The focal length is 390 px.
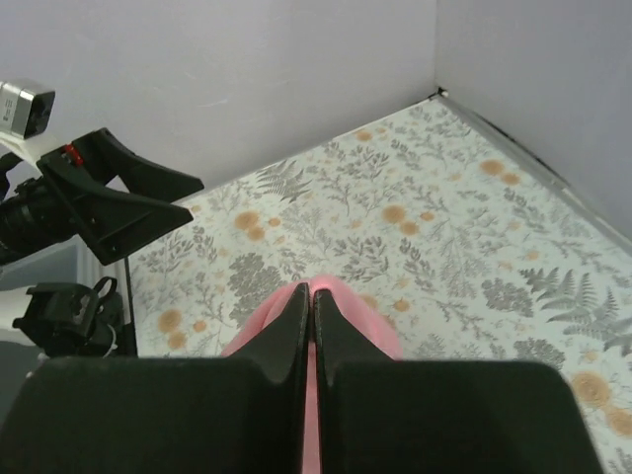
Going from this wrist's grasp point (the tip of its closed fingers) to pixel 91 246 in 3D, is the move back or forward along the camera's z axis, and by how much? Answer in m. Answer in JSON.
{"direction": "forward", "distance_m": 0.176}

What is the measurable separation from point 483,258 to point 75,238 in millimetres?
757

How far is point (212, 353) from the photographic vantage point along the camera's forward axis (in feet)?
1.842

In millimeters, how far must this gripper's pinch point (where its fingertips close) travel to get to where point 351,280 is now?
450

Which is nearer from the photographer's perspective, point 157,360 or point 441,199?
point 157,360

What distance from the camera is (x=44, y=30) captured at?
54.6 centimetres

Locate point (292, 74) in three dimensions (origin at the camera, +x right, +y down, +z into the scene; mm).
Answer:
(-45, -318, 737)

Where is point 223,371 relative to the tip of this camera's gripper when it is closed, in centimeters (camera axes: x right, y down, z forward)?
(-0.7, -0.8, -11.6)

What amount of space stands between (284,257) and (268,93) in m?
0.327

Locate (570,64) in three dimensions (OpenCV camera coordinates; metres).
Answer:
(0.370, -0.258, 0.559)

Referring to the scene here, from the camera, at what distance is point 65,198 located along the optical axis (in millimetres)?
309

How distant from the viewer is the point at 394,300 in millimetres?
562

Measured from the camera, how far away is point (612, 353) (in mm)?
466

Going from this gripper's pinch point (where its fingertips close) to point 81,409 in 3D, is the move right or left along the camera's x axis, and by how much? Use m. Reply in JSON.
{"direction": "left", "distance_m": 0.018}

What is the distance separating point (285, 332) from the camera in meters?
0.095

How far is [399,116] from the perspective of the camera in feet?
2.710

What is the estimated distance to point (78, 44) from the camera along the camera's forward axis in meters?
0.573

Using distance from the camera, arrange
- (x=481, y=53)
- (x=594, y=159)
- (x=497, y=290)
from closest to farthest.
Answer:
(x=497, y=290) → (x=594, y=159) → (x=481, y=53)

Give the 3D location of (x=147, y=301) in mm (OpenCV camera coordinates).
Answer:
(-279, 100, 638)

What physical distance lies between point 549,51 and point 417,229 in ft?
1.090

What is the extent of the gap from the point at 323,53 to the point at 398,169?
0.857 ft

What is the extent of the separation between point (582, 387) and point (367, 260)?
1.037ft

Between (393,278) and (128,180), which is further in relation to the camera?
(393,278)

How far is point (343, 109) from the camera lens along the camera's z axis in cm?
83.3

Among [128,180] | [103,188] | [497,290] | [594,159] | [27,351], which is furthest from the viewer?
[27,351]

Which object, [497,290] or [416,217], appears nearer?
[497,290]

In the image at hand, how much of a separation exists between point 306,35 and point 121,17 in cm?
30.2
